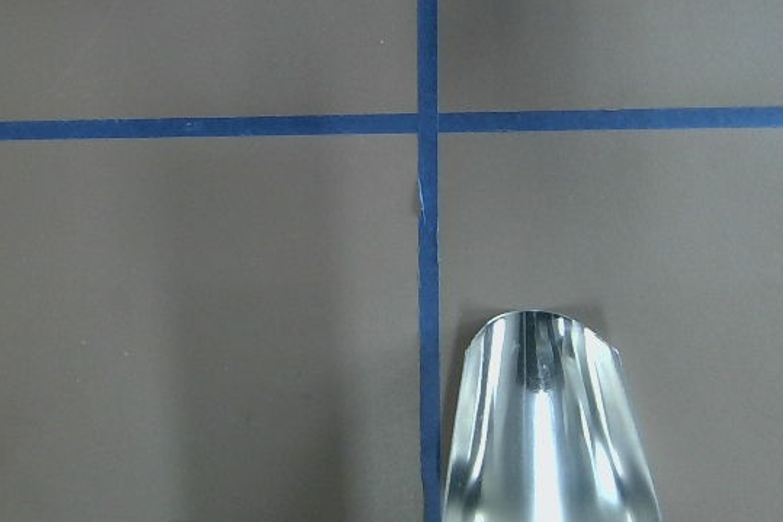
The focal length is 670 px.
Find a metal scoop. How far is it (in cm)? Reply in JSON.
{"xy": [546, 448], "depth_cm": 30.7}
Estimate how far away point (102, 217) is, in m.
0.349
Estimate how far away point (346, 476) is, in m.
0.339
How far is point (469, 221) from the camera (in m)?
0.333
